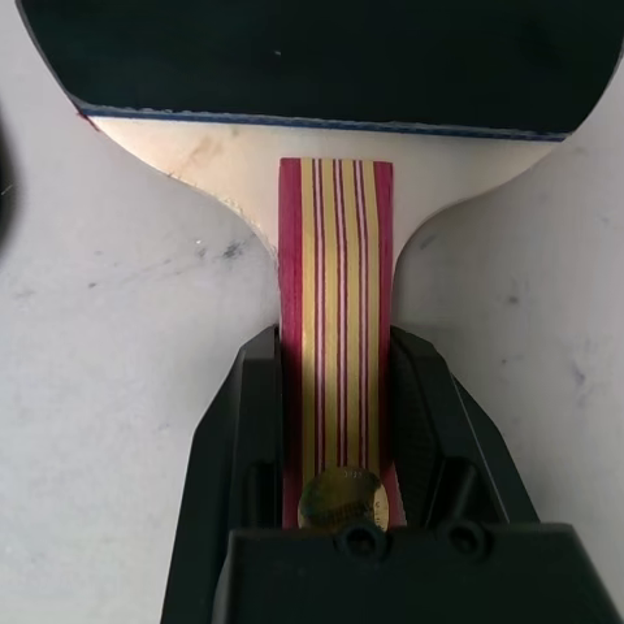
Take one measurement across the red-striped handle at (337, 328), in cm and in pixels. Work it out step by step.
Actual size ≈ 7.0 cm
Edge pixels: (335, 159), (339, 466)
Apparent size = √((339 - 335)² + (466 - 159)²) = 307 px
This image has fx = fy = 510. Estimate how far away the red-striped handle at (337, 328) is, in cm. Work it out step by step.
Distance from the camera = focal length × actual size / apparent size = 510 × 7.0 / 307 = 11.6 cm
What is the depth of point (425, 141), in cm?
12.5
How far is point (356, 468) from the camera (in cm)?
11.4
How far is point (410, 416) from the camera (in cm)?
10.5
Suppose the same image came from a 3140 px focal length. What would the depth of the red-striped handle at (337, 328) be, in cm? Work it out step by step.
Distance from the camera = focal length × actual size / apparent size = 3140 × 7.0 / 307 = 71.6 cm
